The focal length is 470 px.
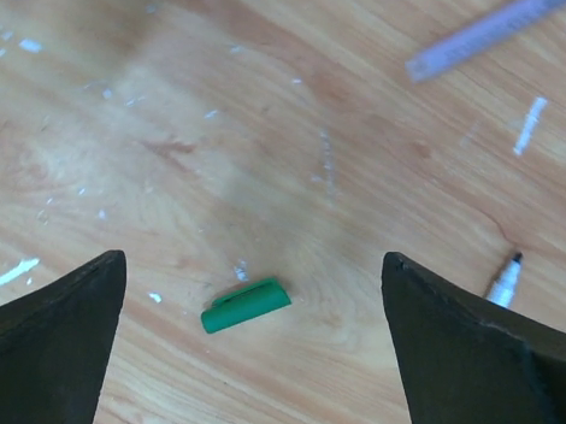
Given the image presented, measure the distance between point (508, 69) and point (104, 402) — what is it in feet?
0.81

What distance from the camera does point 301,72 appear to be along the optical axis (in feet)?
0.66

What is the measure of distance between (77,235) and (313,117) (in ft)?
0.40

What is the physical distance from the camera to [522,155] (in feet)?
0.70

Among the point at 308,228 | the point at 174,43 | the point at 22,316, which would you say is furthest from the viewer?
the point at 308,228

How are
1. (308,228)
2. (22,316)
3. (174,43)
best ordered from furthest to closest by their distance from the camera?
(308,228)
(174,43)
(22,316)

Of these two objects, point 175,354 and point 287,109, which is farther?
point 175,354

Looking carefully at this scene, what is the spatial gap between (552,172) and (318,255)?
0.11 meters

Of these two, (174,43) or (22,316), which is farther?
(174,43)

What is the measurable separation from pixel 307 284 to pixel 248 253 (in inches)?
1.25

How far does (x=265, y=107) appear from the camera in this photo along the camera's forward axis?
0.20 meters

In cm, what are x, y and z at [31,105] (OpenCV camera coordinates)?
(-11.1, -4.7, 19.8)

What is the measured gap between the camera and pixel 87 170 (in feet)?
0.68

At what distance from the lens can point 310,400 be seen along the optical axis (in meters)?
0.24

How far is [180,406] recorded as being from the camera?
0.24 meters

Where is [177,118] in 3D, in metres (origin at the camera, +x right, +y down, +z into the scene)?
(-0.046, -0.041, 0.203)

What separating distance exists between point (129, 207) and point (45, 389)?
0.13 metres

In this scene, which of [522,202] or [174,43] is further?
[522,202]

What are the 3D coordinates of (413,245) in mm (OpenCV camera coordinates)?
(60, 15, 221)

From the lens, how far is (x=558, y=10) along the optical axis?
0.20 metres

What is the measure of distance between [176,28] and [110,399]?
182 mm

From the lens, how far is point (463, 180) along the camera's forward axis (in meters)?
0.21

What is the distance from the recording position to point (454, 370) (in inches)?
3.89
